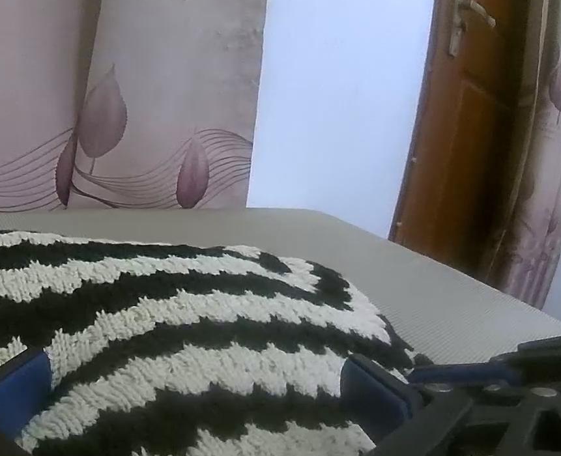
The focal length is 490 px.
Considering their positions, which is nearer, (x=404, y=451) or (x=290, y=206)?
(x=404, y=451)

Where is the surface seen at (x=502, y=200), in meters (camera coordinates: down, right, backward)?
(-0.075, 0.606, -1.223)

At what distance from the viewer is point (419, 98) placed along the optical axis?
897mm

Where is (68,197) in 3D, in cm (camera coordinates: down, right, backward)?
(-3.4, -22.6, -48.9)

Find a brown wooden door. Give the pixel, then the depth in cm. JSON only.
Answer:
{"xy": [472, 69], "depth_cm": 100.7}

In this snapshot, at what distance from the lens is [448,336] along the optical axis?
1.229 feet

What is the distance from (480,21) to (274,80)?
0.65m

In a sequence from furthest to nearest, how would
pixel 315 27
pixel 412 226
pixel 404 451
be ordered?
1. pixel 412 226
2. pixel 315 27
3. pixel 404 451

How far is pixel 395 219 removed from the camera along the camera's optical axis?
3.160 feet

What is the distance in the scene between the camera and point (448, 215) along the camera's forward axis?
1118mm

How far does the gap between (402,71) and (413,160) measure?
184 mm

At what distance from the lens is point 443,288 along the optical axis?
1.623 feet

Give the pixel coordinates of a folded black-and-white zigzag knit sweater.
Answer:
(165, 329)

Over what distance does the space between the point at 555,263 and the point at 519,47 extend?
630 millimetres

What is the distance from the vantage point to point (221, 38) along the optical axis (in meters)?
0.54

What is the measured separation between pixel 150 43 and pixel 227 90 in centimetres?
13.6

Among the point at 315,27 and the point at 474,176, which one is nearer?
the point at 315,27

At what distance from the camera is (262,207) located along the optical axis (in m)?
0.69

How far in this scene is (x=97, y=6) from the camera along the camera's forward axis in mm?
437
